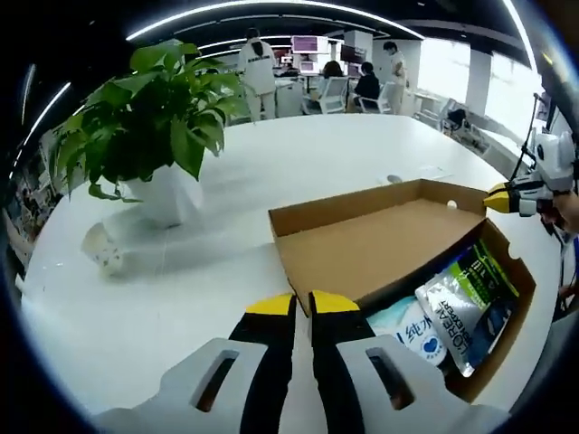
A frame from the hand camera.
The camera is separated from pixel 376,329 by 13cm.
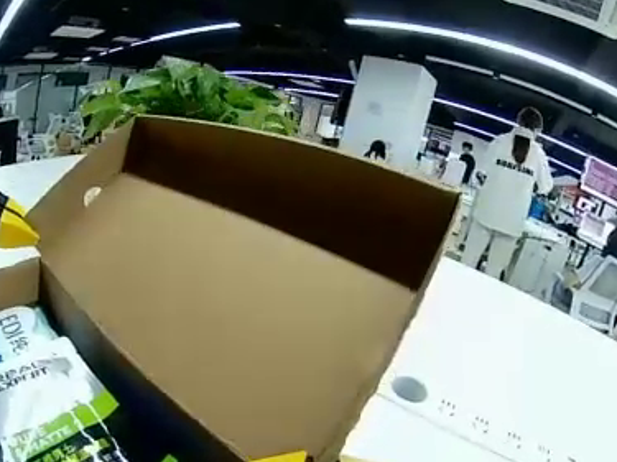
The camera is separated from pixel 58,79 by 504cm.
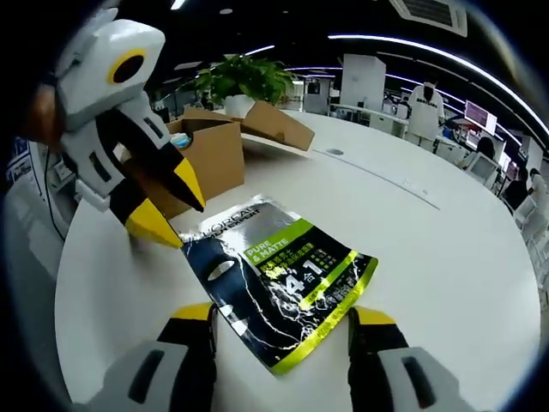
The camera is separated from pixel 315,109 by 301cm.
